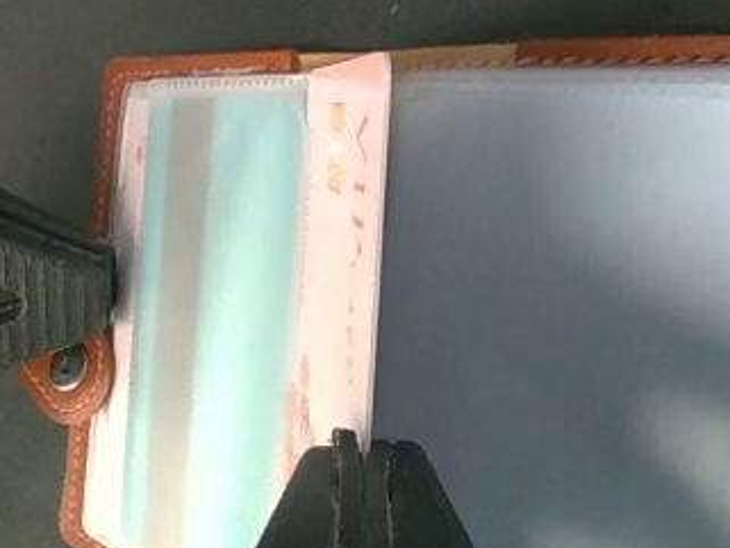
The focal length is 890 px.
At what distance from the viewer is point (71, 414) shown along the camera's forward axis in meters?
0.178

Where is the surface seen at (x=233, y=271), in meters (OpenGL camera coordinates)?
(-0.023, 0.001, -0.153)

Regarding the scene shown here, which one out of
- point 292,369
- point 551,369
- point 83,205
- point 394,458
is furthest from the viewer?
point 83,205

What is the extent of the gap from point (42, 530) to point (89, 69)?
0.105m

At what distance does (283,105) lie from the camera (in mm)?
145

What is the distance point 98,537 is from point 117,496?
12 millimetres

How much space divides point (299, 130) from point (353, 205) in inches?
0.79

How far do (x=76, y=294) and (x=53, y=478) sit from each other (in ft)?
0.191

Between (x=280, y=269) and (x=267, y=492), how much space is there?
0.036 metres

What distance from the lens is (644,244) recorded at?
0.106 m

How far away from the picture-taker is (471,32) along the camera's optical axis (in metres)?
0.131

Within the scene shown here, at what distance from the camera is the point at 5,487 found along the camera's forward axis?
0.708ft

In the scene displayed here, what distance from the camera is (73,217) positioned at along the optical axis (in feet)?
0.652

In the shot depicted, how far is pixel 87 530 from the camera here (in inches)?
7.32

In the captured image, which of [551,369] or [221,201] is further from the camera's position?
[221,201]

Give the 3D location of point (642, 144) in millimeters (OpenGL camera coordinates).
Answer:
(33, 16, -106)

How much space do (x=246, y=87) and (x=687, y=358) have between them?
86 mm

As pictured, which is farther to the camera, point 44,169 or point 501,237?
point 44,169

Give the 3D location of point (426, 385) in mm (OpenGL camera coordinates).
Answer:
(8, -15, -126)

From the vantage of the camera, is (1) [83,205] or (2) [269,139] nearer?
(2) [269,139]

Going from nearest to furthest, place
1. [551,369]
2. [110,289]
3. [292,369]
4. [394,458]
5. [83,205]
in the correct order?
1. [394,458]
2. [551,369]
3. [292,369]
4. [110,289]
5. [83,205]

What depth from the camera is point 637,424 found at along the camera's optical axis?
0.352 feet

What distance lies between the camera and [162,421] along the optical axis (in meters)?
0.165
